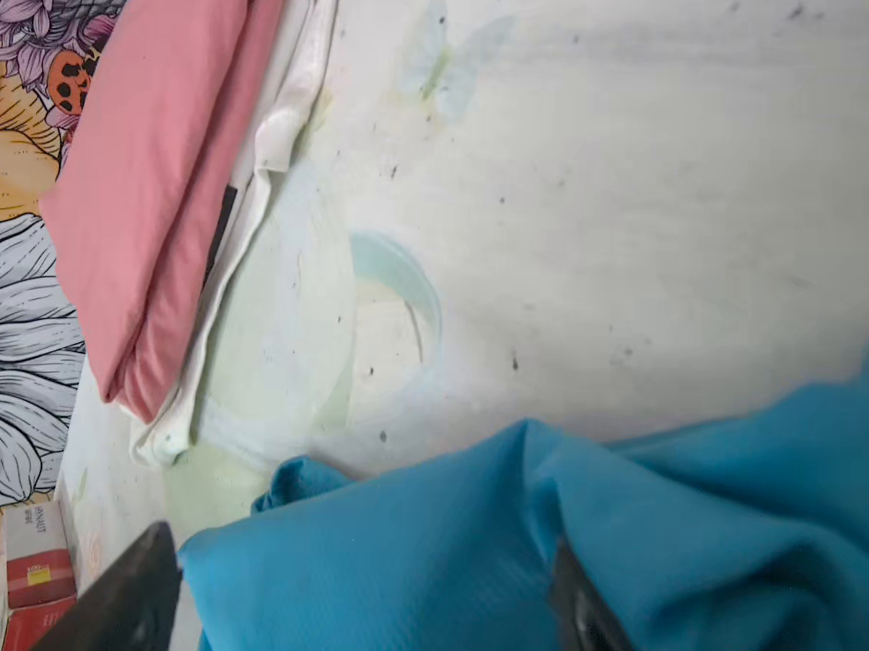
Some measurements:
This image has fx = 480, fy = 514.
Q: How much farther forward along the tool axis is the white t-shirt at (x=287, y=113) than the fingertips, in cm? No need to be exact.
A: 16 centimetres
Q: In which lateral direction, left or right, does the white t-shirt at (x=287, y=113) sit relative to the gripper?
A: left
